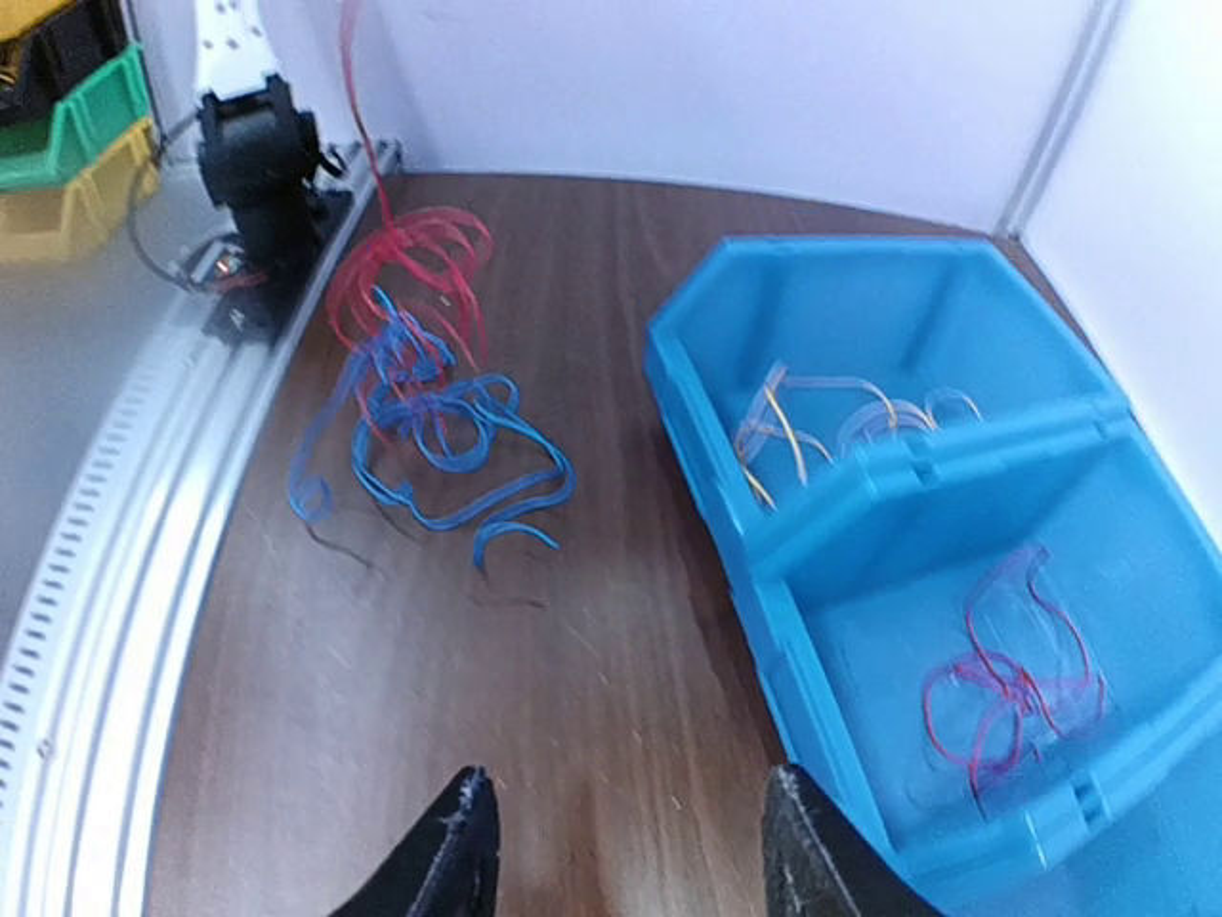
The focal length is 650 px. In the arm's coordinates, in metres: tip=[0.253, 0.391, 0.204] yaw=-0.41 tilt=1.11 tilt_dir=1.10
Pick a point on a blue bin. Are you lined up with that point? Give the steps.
Blue bin: pixel (854, 619)
Going straight down, the gripper lands at: (577, 869)
Error right in the image ≈ 0.144 m
Error up in the image ≈ 0.121 m
Image right, in the arm's axes = (cos(yaw), sin(yaw)) = (cos(-0.41), sin(-0.41)) = (0.917, -0.399)
Image up, in the arm's axes = (-sin(yaw), cos(yaw)) = (0.399, 0.917)
Move = error right × image right + error up × image up = 0.144 × (0.917, -0.399) + 0.121 × (0.399, 0.917) = (0.180, 0.054) m
Goal = tip + move = (0.253, 0.391) + (0.180, 0.054) = (0.433, 0.445) m
Distance to move = √(0.180² + 0.054²) = 0.188 m
Lined up (within 0.02 m)? 0.188 ≥ 0.02, so no
